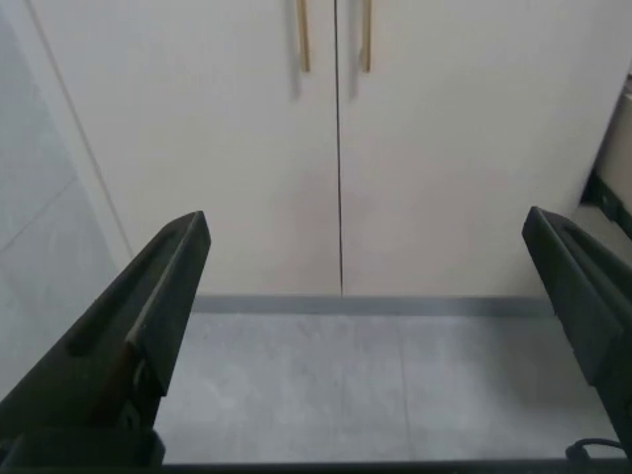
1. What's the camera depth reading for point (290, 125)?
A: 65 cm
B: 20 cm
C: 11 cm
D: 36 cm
A
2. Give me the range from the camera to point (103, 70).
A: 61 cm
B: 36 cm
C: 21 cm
A
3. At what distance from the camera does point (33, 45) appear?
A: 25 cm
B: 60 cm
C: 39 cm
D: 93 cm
B
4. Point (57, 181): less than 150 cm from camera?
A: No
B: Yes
B
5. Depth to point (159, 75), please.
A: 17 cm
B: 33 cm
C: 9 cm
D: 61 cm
D
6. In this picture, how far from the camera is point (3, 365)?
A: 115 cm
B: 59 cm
B
